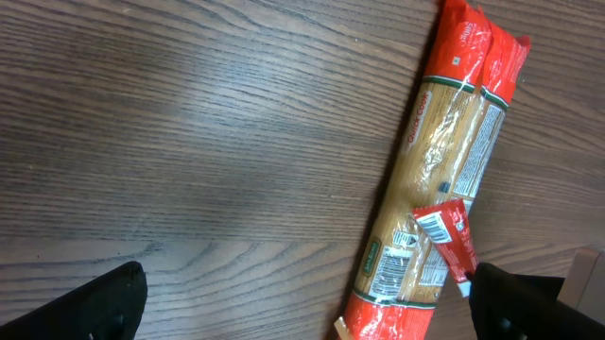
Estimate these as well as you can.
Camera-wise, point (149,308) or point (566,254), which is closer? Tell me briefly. Point (149,308) is in front.
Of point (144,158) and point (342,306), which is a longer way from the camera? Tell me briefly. My answer is point (342,306).
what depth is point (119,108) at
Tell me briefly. 17.8 cm.
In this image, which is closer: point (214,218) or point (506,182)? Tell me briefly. Looks like point (214,218).
